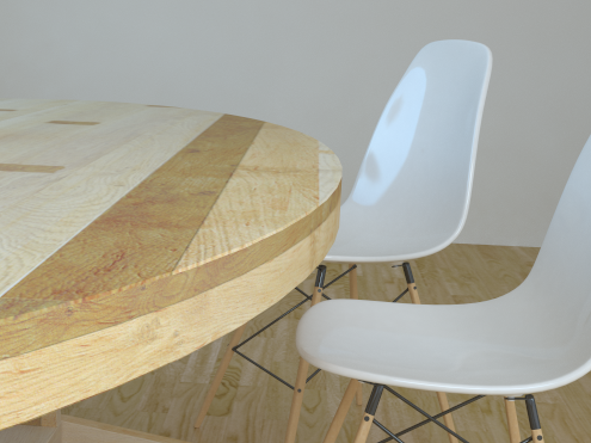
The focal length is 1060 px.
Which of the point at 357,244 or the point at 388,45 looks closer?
the point at 357,244

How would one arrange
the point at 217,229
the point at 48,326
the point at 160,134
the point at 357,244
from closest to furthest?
the point at 48,326
the point at 217,229
the point at 160,134
the point at 357,244

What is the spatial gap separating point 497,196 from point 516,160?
18cm

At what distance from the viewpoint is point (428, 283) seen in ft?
13.1

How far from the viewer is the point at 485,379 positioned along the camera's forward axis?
1408 mm

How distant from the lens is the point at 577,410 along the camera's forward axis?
106 inches

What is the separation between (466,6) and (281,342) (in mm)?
2141

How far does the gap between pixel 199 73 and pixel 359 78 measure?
2.35ft

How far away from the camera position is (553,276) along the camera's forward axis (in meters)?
1.65

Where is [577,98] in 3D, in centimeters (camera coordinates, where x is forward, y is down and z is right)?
(471, -54, 123)

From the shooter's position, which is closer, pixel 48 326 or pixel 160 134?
pixel 48 326

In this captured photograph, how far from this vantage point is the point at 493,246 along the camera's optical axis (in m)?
4.80

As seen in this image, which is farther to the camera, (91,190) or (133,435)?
(133,435)

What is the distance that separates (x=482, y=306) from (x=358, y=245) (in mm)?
642

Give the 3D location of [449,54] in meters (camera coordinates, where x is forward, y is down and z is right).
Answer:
(2.36, -0.37, 0.34)

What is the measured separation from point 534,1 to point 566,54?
0.89 ft

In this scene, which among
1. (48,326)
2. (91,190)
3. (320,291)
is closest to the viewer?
(48,326)

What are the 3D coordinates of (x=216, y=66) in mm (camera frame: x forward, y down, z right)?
(4717, -695, -354)

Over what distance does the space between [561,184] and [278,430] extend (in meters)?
2.72

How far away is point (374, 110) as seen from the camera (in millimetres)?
4738

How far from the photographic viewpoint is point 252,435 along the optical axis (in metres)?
2.40

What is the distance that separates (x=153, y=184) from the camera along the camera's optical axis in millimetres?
1164

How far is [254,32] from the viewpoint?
469 cm
